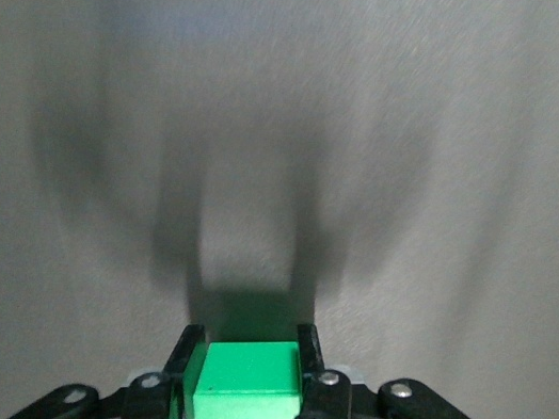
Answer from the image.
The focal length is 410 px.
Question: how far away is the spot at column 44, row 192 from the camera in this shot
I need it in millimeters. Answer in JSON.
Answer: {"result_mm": 156}

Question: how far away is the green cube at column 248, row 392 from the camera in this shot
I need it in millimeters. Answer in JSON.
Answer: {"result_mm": 125}

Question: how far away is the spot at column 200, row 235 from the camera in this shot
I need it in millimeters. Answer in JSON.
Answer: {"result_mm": 158}

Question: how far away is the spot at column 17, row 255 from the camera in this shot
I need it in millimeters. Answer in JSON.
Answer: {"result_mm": 164}

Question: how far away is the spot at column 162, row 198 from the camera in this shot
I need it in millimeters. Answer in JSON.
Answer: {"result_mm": 154}

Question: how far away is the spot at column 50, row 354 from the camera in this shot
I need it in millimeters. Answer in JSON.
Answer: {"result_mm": 176}

